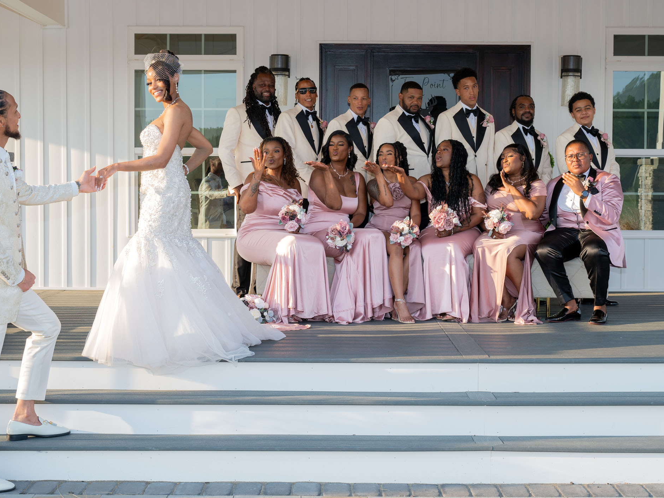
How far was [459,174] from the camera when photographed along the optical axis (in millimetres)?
5342

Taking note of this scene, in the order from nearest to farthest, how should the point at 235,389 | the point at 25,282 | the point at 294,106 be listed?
the point at 25,282 < the point at 235,389 < the point at 294,106

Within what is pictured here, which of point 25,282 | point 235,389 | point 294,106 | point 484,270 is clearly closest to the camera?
point 25,282

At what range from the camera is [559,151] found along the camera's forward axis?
20.3ft

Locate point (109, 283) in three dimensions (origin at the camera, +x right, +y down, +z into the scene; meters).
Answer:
(-1.25, 0.19, 3.79)

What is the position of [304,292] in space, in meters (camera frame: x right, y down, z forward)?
(-0.20, 0.31, 4.89)

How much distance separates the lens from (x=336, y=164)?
540cm

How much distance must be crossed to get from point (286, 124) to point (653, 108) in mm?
3818

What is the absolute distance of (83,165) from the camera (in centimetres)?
681

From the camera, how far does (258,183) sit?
5.02 m

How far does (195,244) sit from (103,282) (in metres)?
3.16

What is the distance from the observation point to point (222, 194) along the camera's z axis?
6.92 metres

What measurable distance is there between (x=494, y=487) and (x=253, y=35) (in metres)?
5.00

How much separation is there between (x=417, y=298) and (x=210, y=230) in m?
2.69

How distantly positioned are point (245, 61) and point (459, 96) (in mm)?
2173

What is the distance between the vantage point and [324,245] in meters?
5.12

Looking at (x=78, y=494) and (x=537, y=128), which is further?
(x=537, y=128)

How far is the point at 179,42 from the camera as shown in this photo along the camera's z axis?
22.1 feet

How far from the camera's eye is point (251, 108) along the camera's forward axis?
19.1 ft

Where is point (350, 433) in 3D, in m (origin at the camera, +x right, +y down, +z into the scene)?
(0.09, 0.94, 3.46)

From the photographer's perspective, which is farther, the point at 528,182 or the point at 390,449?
the point at 528,182

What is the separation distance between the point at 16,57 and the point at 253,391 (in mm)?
4894

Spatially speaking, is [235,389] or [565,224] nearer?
[235,389]
